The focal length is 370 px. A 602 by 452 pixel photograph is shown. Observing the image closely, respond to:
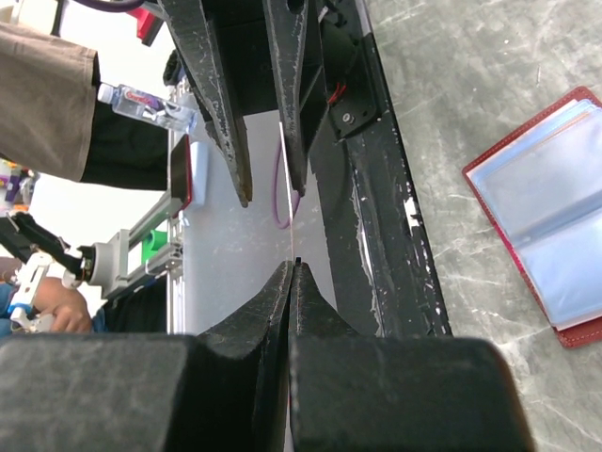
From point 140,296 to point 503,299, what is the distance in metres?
0.818

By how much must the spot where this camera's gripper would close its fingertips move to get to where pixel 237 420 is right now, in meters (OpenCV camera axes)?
(-0.005, 0.010, -0.096)

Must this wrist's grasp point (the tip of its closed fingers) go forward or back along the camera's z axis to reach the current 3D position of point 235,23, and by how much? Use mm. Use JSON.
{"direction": "forward", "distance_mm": 32}

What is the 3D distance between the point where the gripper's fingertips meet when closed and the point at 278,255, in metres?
0.350

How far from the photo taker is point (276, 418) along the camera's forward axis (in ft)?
0.229

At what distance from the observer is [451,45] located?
35.7cm

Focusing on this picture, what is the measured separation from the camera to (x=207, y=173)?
0.698m

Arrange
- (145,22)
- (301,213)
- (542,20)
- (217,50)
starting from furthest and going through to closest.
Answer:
(145,22), (301,213), (542,20), (217,50)

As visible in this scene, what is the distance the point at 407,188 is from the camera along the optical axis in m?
0.367

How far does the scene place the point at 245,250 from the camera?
1.845 feet

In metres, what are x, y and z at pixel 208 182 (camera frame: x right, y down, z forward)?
(-0.187, -0.078, 0.694)

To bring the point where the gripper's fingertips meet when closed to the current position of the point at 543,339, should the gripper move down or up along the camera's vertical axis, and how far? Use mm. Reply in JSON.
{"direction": "down", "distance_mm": 64}

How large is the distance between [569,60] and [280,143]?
1.137 ft

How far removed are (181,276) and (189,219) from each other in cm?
11.1

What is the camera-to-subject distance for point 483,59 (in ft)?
1.082

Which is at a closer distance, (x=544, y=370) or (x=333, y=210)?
(x=544, y=370)

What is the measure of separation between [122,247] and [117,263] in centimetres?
4.3

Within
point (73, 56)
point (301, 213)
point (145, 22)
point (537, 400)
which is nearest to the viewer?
point (537, 400)

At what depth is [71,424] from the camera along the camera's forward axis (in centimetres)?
2.9

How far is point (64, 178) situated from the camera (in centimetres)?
109.1

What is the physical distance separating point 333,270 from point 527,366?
207 millimetres

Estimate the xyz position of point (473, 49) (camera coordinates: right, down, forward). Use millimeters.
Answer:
(153, -161, 338)

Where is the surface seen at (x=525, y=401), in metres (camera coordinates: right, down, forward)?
(0.157, 0.128, 0.264)

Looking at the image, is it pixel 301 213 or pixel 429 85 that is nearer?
pixel 429 85

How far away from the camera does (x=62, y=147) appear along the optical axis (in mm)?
1025

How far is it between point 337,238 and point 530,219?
0.652ft
